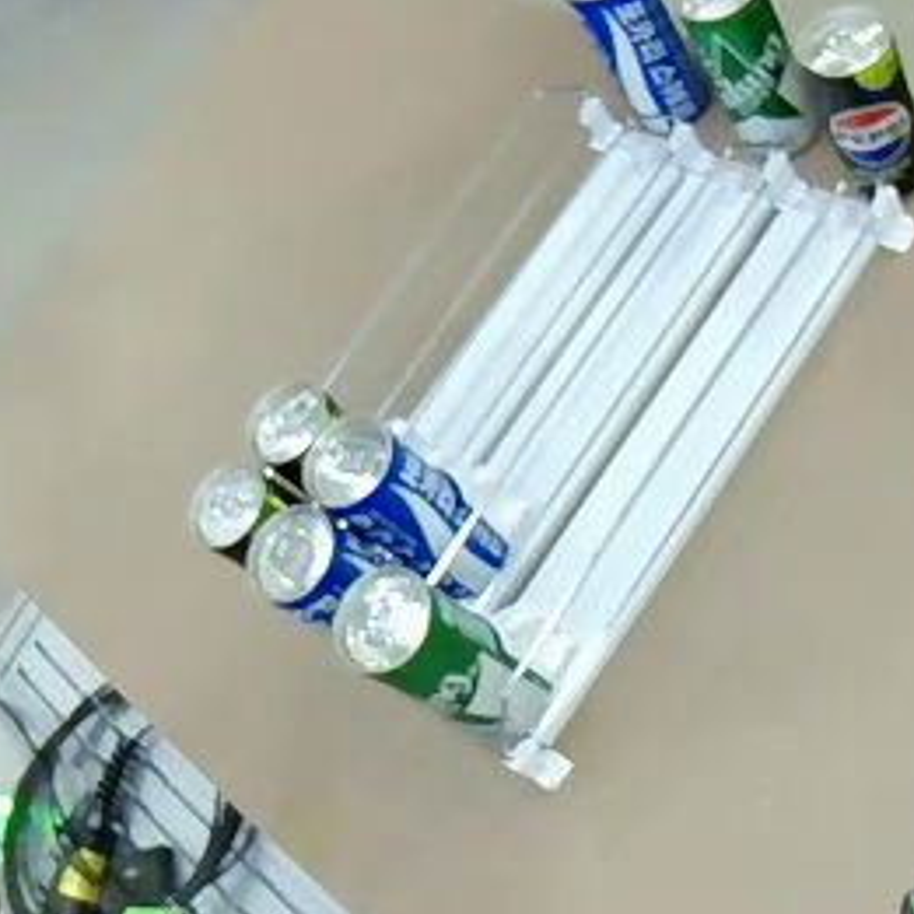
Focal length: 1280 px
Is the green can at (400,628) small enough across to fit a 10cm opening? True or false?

True.

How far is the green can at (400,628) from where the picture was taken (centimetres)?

I'd say 57.2cm.

